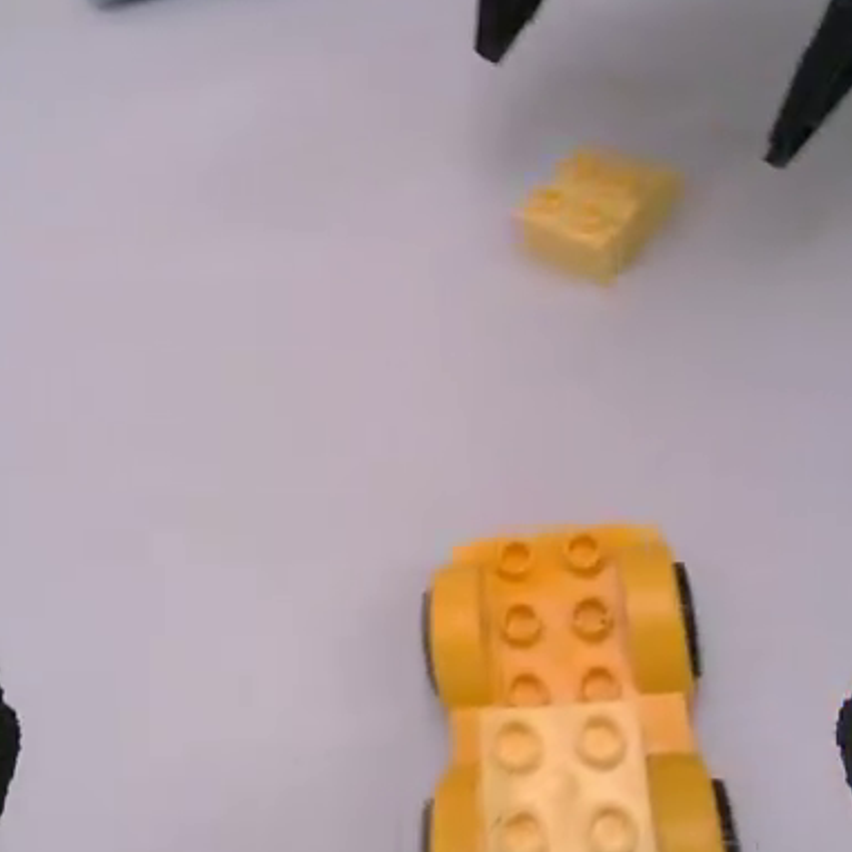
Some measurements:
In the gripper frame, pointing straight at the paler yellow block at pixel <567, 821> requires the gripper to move down.
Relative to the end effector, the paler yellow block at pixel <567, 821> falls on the right.
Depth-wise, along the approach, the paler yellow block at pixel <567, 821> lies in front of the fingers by 0.04 m.
